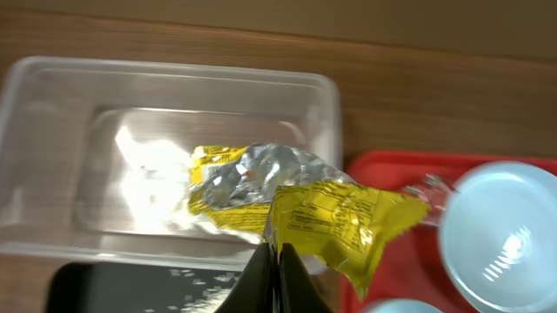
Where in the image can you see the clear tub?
[50, 77]

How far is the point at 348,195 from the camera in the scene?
0.382 feet

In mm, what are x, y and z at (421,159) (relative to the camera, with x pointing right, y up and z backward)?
(178, -3, -353)

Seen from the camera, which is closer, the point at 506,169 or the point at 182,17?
the point at 506,169

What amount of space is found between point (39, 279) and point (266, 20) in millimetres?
431

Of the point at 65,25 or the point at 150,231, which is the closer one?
the point at 150,231

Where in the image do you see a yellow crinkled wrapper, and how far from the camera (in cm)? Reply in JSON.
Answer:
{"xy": [335, 213], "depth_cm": 11.7}

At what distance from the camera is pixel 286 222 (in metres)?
0.120

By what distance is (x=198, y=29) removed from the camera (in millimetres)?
394

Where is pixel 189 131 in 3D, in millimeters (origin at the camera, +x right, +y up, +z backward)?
(-115, 33, -365)

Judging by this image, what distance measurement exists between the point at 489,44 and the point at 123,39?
50.7 centimetres

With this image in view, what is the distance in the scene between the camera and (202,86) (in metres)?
0.301

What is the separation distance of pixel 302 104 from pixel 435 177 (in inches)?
7.54

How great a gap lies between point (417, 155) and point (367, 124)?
0.072 meters

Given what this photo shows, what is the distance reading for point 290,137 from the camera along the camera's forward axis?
0.364 meters

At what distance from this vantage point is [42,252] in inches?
9.62

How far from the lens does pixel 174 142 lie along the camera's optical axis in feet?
1.189

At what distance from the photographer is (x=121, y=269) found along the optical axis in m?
0.332
